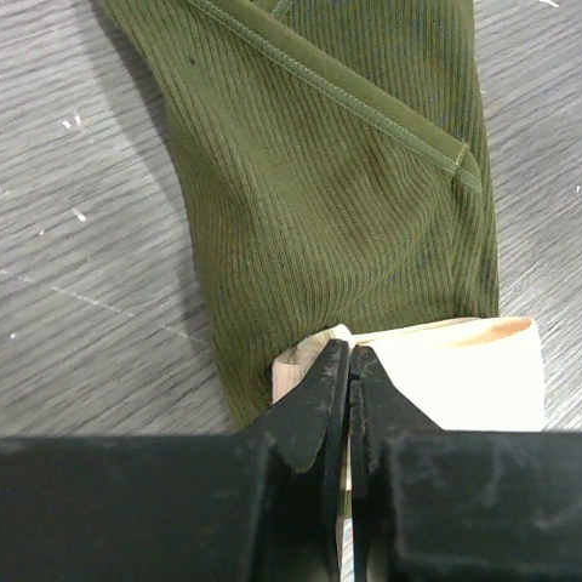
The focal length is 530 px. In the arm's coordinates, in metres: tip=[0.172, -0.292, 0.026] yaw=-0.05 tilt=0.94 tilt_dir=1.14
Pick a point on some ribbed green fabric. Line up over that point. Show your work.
Ribbed green fabric: at (327, 140)
Going straight down, the gripper lands at: (325, 351)
Offset right in the picture ≈ -0.004 m
Offset up in the picture ≈ 0.062 m
Picture right, in the arm's axes = (cos(yaw), sin(yaw)) = (cos(-0.05), sin(-0.05)) = (0.999, -0.050)
Picture up, in the arm's axes = (-sin(yaw), cos(yaw)) = (0.050, 0.999)
Move = offset right * picture right + offset up * picture up = -0.004 * (0.999, -0.050) + 0.062 * (0.050, 0.999) = (-0.001, 0.062) m
Target = tip + move = (0.172, -0.292) + (-0.001, 0.062) = (0.171, -0.230) m
Length of the move = sqrt((-0.001)^2 + 0.062^2) = 0.062 m
Lined up to begin with (within 0.02 m)? 0.062 >= 0.02, so no
